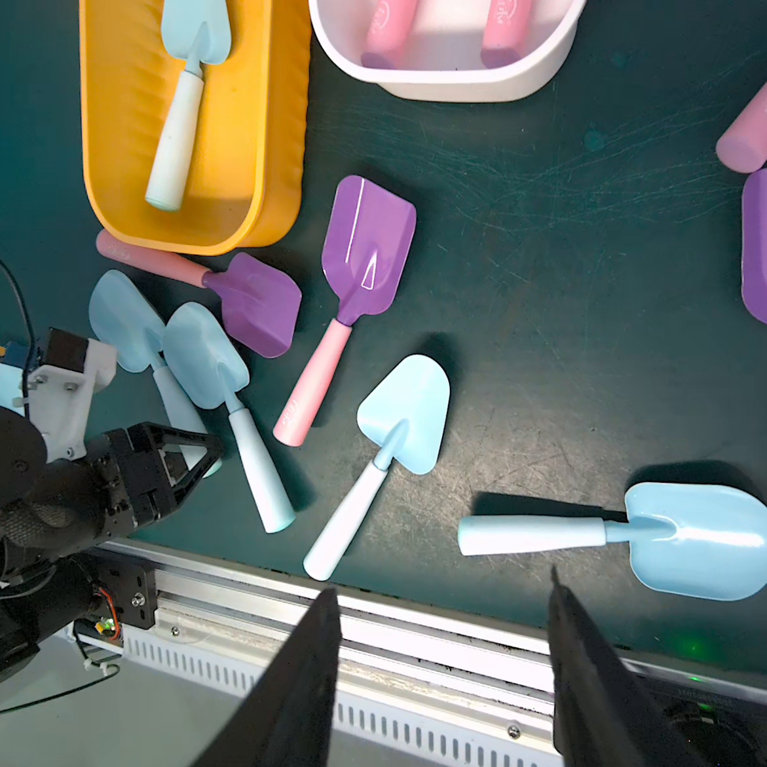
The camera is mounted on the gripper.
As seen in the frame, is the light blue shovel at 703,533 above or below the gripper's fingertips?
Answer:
above
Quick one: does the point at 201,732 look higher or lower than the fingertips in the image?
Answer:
lower
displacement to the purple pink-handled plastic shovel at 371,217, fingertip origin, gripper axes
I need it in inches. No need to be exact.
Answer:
left 2, up 2, forward 11
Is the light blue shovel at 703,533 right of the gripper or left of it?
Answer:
right
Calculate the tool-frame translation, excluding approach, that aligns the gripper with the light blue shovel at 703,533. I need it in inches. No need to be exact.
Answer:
right 7, down 5
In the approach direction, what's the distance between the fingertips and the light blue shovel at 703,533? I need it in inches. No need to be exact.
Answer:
6
